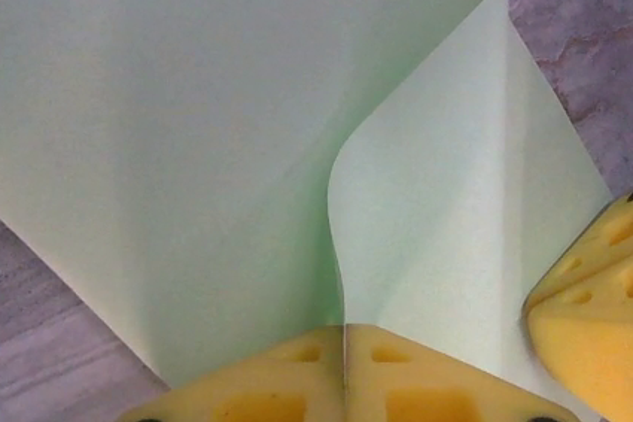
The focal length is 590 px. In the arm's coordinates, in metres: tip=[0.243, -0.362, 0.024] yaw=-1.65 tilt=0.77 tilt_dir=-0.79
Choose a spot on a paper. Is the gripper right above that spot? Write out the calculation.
Paper: at (139, 0)
Going straight down, the gripper lands at: (318, 349)
Error right in the picture ~ -0.032 m
Error up in the picture ~ 0.054 m
Picture right, in the arm's axes = (cos(yaw), sin(yaw)) = (cos(-1.65), sin(-1.65)) = (-0.079, -0.997)
Picture up, in the arm's axes = (-sin(yaw), cos(yaw)) = (0.997, -0.079)
Move = error right * picture right + error up * picture up = -0.032 * (-0.079, -0.997) + 0.054 * (0.997, -0.079) = (0.056, 0.028) m
New position = tip + move = (0.243, -0.362) + (0.056, 0.028) = (0.299, -0.334) m
Distance to move = sqrt(0.056**2 + 0.028**2) = 0.063 m
Lined up (within 0.02 m)? 0.063 >= 0.02, so no
